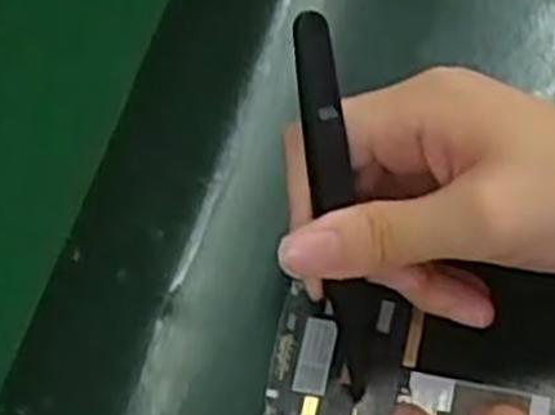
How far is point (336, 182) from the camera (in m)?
0.28
